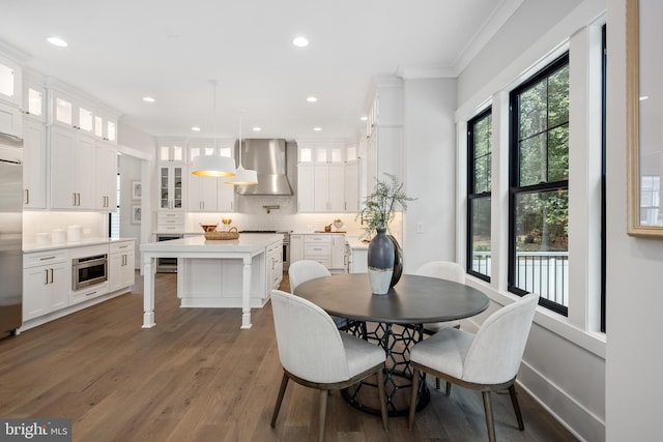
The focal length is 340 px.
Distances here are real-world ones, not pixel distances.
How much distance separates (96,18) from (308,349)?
10.5ft

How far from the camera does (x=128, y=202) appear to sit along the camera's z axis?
732cm

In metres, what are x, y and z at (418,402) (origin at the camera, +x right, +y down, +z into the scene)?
(0.55, 1.15, 2.15)

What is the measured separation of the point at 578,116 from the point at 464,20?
4.89 ft

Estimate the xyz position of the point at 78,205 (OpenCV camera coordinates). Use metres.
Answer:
(-3.35, -0.21, 4.49)

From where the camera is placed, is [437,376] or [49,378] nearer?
[437,376]

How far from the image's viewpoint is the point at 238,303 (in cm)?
440

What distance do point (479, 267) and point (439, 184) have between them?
971 mm

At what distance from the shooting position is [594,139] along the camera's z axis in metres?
1.81

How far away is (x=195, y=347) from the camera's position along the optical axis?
3094 millimetres

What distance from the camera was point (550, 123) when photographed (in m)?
2.34

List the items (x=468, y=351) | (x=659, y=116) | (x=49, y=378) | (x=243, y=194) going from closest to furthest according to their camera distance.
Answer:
1. (x=659, y=116)
2. (x=468, y=351)
3. (x=49, y=378)
4. (x=243, y=194)

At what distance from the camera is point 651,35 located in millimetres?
887

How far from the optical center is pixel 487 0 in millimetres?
2588

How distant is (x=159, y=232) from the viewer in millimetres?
6945

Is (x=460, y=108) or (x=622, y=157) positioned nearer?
(x=622, y=157)

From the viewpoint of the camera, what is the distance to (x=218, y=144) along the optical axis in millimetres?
7230

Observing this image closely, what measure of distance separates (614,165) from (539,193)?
1.58m

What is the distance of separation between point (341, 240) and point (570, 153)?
5.23 metres

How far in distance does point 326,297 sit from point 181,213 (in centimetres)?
597

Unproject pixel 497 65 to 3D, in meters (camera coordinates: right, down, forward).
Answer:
(1.40, -1.31, 2.86)

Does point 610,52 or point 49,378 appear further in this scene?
point 49,378

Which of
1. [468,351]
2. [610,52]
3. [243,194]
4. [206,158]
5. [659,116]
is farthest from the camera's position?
[243,194]
